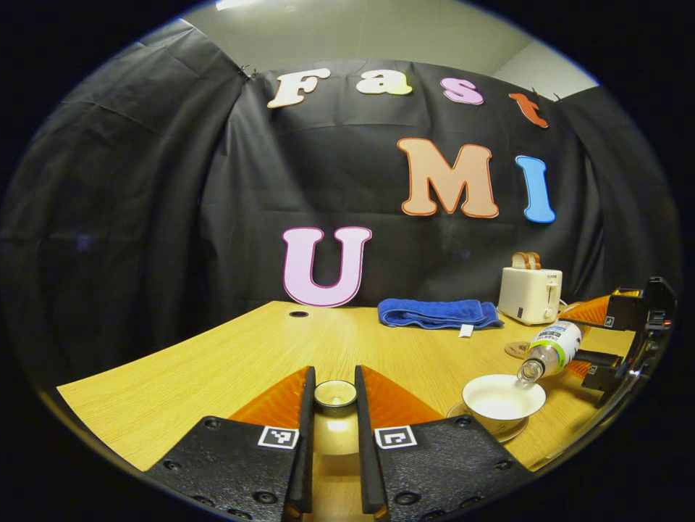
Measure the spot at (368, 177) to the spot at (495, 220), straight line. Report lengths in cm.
Just about 45.4 centimetres.

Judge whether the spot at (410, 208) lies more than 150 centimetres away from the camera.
no

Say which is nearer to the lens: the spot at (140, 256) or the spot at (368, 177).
Going with the spot at (140, 256).

